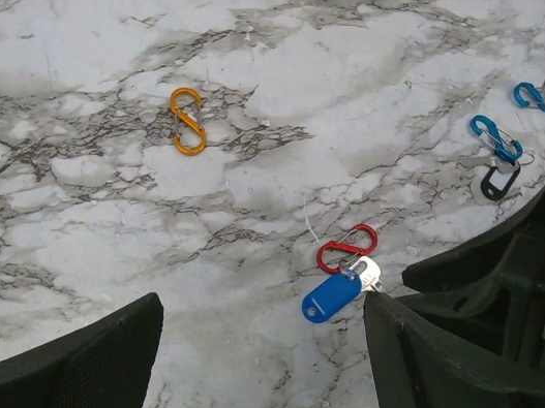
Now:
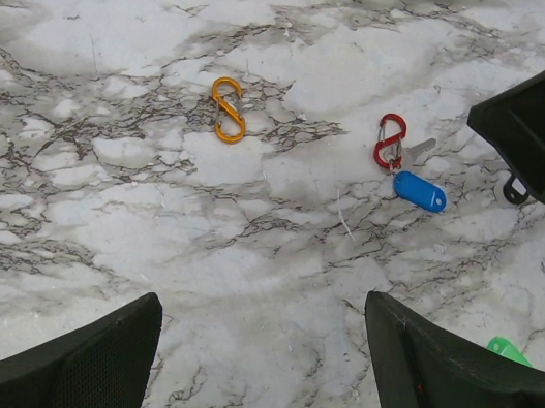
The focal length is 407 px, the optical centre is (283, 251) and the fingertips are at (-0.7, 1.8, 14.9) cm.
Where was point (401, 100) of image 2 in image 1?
[370, 99]
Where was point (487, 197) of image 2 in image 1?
[463, 195]
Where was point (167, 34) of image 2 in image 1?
[123, 47]
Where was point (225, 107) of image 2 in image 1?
[184, 119]
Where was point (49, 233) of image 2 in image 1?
[8, 257]
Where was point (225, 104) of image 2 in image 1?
[184, 116]
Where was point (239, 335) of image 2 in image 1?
[204, 350]
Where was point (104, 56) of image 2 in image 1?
[60, 74]
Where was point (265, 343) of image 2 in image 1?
[231, 357]
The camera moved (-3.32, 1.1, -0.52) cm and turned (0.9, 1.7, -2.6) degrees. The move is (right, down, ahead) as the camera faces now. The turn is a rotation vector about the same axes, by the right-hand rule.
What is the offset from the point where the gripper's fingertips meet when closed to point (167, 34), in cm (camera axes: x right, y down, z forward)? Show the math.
Same point in image 1: (123, 47)
Lens distortion: small
With the camera's turn undone = (123, 47) rotated by (-0.9, -1.7, 2.6) degrees = (120, 45)
Parallax in x = 120 - 167 = -47 px
Pixels from centre = 120 - 283 = -163 px
Depth = (focal length · move right - pixels from centre · move ahead) / parallax = (407 · (-3.32) - (-163) · (-0.52)) / (-47) = (-1351.24 - 84.76) / (-47) = -1436 / (-47) = 30.6 cm
Right of the camera ≈ -8.9 cm
Down from the camera ≈ -16.5 cm
From the fingertips = (right, down, depth) - fingertips = (-8.9, -16.5, 30.6) - (-0.7, 1.8, 14.9) = (-8.2, -18.3, 15.7) cm
Between the fingers? no
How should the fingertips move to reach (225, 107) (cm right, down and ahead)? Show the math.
Same point in image 1: (184, 119)
Lens distortion: small
With the camera's turn undone = (184, 119) rotated by (-0.9, -1.7, 2.6) degrees = (178, 120)
Parallax in x = 178 - 225 = -47 px
Pixels from centre = 178 - 283 = -105 px
Depth = (focal length · move right - pixels from centre · move ahead) / parallax = (407 · (-3.32) - (-105) · (-0.52)) / (-47) = (-1351.24 - 54.6) / (-47) = -1405.84 / (-47) = 29.9 cm
Right of the camera = (x - centre x) · depth / focal length = (225 - 283) · 29.9 / 407 = -4.3 cm
Down from the camera = (y - centre y) · depth / focal length = (107 - 251) · 29.9 / 407 = -10.6 cm
From the fingertips = (right, down, depth) - fingertips = (-4.3, -10.6, 29.9) - (-0.7, 1.8, 14.9) = (-3.6, -12.4, 15.0) cm
Between the fingers? no
